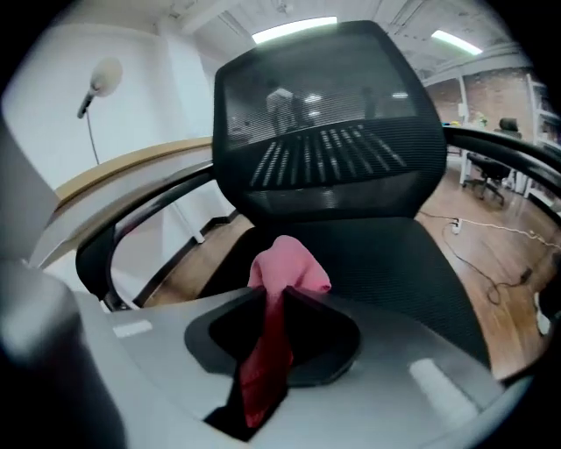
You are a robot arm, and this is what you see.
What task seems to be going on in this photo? The gripper seems to be moving a cloth at an office chair, perhaps to wipe it or lay the cloth on it.
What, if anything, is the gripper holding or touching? a red-pink cloth
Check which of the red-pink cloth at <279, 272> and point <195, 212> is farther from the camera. point <195, 212>
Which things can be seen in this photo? gripper, pink cloth, black mesh office chairs, table edge, ceiling lights, cables, wooden floor, shelves
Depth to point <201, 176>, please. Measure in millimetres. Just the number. 267
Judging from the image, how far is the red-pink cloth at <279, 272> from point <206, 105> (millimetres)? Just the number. 1905
